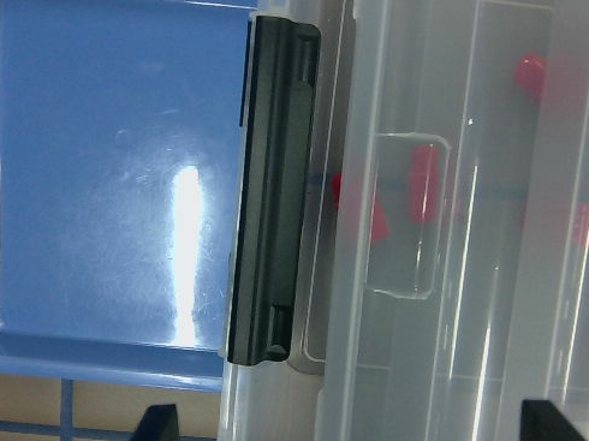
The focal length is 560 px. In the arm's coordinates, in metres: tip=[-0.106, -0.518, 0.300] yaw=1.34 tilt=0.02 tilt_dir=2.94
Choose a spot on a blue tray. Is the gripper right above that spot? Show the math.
Blue tray: pixel (95, 61)
Spot straight below the gripper: (320, 251)
Offset right in the image ≈ -0.176 m
Offset up in the image ≈ 0.156 m
Image right, in the arm's axes = (cos(yaw), sin(yaw)) = (cos(1.34), sin(1.34)) = (0.229, 0.973)
Image up, in the arm's axes = (-sin(yaw), cos(yaw)) = (-0.973, 0.229)
Move = offset right × image right + offset up × image up = -0.176 × (0.229, 0.973) + 0.156 × (-0.973, 0.229) = (-0.192, -0.136) m
Goal = tip + move = (-0.106, -0.518) + (-0.192, -0.136) = (-0.298, -0.654) m
Distance to move = √((-0.192)² + (-0.136)²) = 0.235 m
Lined up (within 0.02 m)? 0.235 ≥ 0.02, so no
